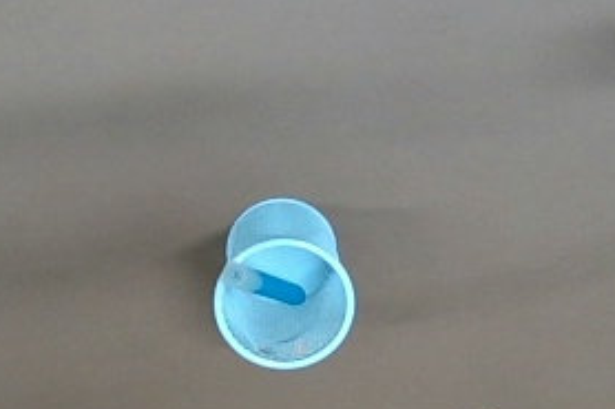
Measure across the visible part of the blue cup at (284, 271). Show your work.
Actual size ≈ 12.4 cm
Edge pixels: (284, 200), (284, 370)
Size in the image = 370 - 200 = 170 px
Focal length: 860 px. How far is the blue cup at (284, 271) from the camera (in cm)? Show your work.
Distance = focal length * actual size / size in the image = 860 * 12.4 / 170 = 62.7 cm
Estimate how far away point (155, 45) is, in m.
0.613
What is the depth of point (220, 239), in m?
0.640
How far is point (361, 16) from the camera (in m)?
0.608
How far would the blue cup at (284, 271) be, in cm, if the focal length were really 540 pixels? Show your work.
Distance = focal length * actual size / size in the image = 540 * 12.4 / 170 = 39.4 cm
